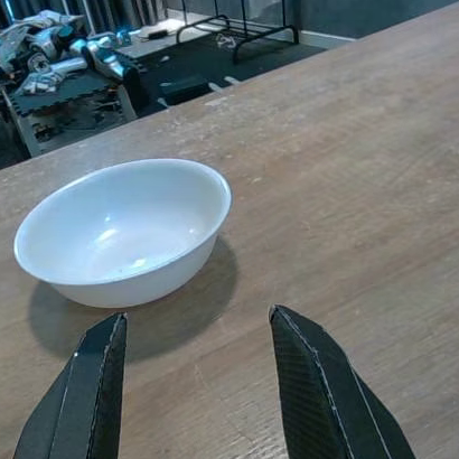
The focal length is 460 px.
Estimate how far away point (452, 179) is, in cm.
34.0
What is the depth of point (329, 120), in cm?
47.1
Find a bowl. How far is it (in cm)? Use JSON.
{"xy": [116, 239], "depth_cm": 36.5}
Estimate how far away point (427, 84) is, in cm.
48.7
